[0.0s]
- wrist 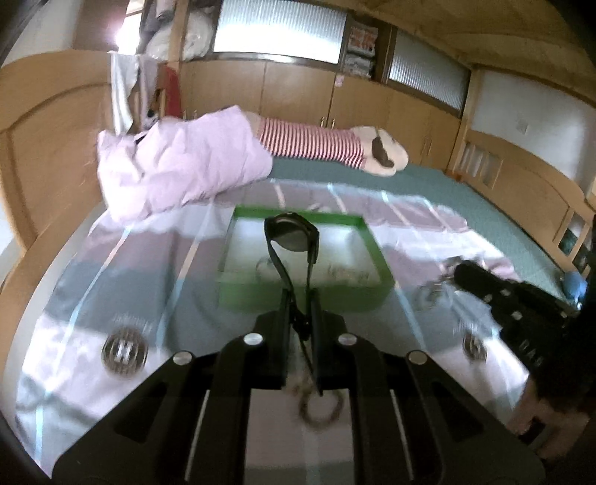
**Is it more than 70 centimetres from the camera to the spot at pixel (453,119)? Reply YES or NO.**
YES

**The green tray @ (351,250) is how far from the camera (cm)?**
50.0 centimetres

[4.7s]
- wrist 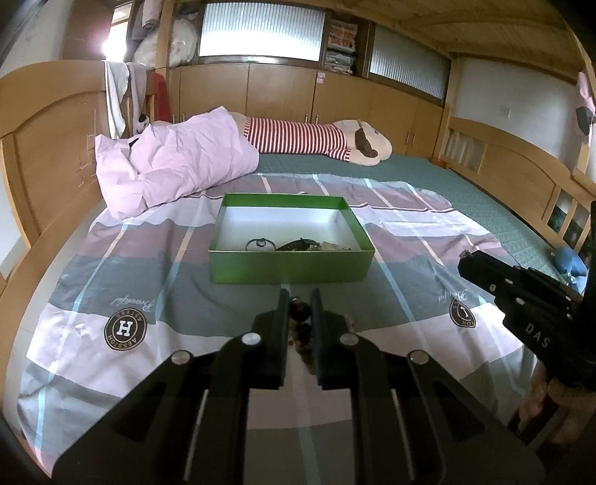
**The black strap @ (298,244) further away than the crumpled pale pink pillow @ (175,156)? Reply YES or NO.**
NO

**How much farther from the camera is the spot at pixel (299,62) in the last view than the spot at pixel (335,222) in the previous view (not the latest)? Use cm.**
56.9 centimetres

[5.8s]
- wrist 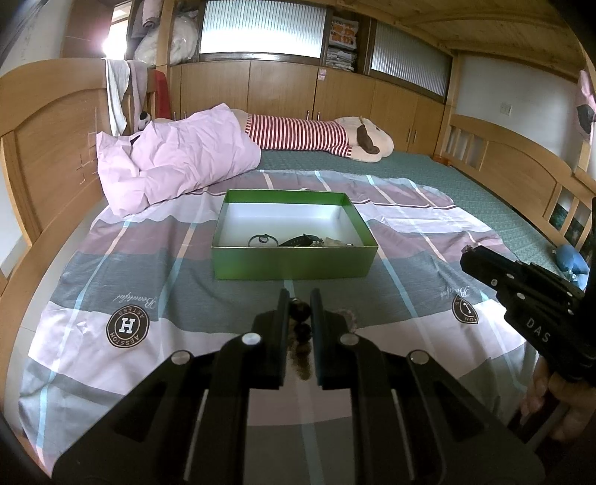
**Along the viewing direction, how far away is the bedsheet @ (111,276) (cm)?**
32.7 centimetres

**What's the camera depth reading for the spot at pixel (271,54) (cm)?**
100.9 centimetres

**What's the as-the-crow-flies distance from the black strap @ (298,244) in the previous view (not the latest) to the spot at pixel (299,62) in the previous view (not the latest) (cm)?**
123.1 centimetres

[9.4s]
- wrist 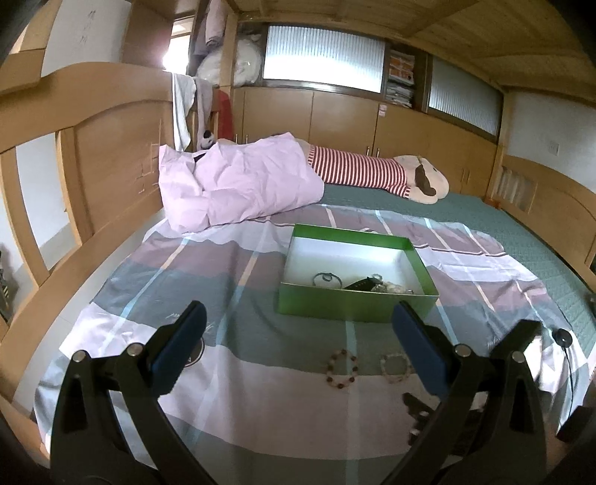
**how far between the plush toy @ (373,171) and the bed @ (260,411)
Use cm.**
108.6 centimetres

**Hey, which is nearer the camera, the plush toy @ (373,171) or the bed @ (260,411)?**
the bed

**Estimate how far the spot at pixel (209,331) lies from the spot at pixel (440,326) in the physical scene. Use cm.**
42.0 centimetres

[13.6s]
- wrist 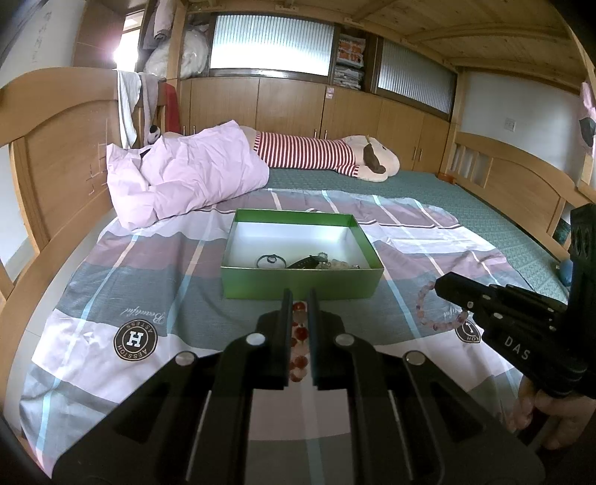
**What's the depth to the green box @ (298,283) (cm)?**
36.9 centimetres

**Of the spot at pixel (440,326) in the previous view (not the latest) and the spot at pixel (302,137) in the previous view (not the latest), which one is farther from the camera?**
the spot at pixel (302,137) in the previous view (not the latest)

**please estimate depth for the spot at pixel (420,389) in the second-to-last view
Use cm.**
24.8 centimetres

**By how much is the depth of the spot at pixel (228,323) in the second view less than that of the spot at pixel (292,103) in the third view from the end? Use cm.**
84.2 centimetres

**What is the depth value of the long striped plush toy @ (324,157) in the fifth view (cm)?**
109.6 centimetres

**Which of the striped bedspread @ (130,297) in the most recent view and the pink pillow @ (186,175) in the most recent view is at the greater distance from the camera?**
the pink pillow

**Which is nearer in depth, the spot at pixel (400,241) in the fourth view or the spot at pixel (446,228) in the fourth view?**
the spot at pixel (400,241) in the fourth view

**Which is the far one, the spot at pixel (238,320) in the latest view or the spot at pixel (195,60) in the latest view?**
the spot at pixel (195,60) in the latest view

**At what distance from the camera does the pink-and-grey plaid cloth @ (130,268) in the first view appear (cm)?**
35.4 centimetres

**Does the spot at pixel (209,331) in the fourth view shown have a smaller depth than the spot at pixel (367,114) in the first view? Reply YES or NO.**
YES

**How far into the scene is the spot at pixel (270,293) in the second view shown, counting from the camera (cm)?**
36.9 centimetres

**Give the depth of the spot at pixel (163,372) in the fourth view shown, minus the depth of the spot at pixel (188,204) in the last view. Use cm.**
-52.3 centimetres

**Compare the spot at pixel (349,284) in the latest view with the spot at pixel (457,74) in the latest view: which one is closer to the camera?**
the spot at pixel (349,284) in the latest view

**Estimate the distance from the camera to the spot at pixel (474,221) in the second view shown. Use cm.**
68.5 centimetres

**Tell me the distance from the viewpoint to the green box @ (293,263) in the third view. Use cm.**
36.7 centimetres

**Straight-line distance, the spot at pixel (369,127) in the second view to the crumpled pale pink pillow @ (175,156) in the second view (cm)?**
99.9 centimetres

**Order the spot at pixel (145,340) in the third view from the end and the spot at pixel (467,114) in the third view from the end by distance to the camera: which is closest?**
the spot at pixel (145,340) in the third view from the end

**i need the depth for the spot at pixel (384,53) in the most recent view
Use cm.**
105.2 centimetres

